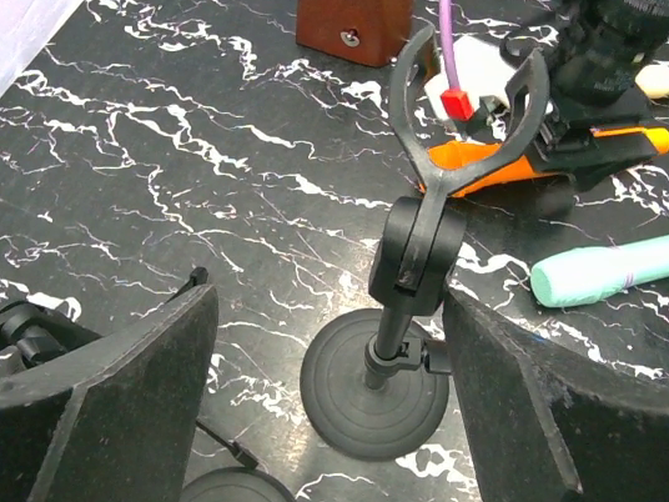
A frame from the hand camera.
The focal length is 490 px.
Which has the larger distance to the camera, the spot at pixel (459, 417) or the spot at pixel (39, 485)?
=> The spot at pixel (459, 417) is further away.
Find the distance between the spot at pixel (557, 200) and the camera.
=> It's roughly 44.7 cm from the lens.
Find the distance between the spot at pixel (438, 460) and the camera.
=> Somewhere near 36.7 cm.
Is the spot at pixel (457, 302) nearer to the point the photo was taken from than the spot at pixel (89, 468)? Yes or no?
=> no
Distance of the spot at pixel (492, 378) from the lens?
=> About 10.3 cm from the camera.
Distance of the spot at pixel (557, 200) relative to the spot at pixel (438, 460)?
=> Roughly 25.2 cm.
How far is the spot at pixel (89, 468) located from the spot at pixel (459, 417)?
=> Close to 34.6 cm.
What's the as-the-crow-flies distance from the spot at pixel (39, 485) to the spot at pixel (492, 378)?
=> I'd say 8.2 cm.
